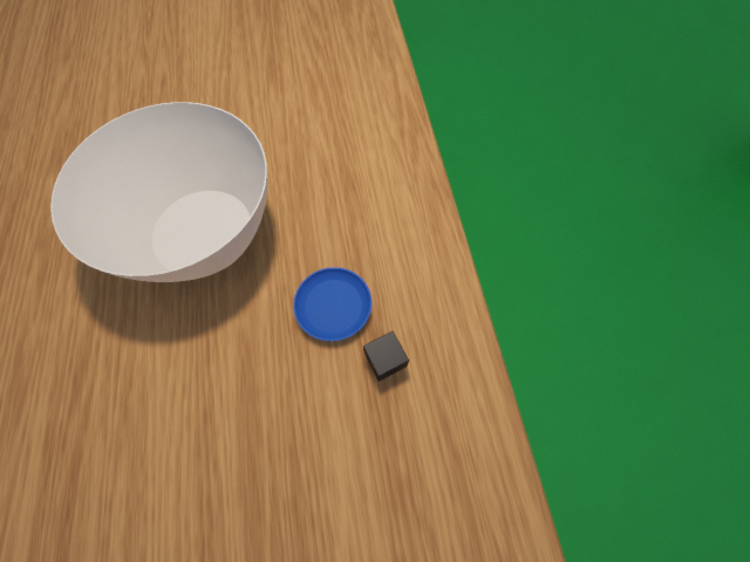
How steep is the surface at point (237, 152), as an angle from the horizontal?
67 degrees.

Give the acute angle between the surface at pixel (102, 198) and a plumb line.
23 degrees.

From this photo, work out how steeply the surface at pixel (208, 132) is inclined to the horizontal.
70 degrees.

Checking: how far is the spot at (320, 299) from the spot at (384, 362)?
0.091 metres.

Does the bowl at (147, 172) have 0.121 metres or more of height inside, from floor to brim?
No.

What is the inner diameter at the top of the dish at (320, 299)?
0.068 metres.

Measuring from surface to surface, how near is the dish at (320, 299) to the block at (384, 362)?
0.017 metres.

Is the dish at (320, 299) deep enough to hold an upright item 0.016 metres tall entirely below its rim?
No.

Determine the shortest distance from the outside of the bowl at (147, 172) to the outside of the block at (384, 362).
0.130 metres.

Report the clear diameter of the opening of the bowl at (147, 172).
0.169 metres.

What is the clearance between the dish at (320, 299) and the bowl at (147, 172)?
0.058 metres.

